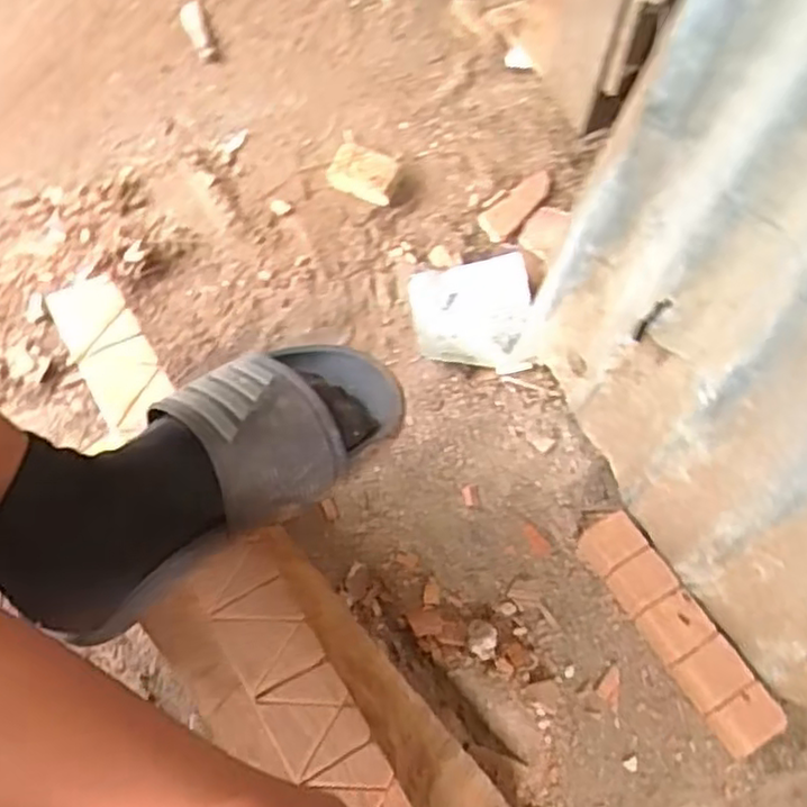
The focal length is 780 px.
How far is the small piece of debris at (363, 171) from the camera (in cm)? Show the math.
Opposite edges: (327, 168), (392, 193)
Real span ≈ 7.3 cm
Span in the image = √((392 − 327)² + (193 − 168)²) = 70 px
Distance = focal length × real span / span in the image = 780 × 7.3 / 70 = 81.3 cm
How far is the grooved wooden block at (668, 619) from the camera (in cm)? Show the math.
Opposite edges: (589, 522), (766, 743)
Real span ≈ 21.5 cm
Span in the image = √((766 − 589)² + (743 − 522)²) = 283 px
Distance = focal length × real span / span in the image = 780 × 21.5 / 283 = 59.3 cm
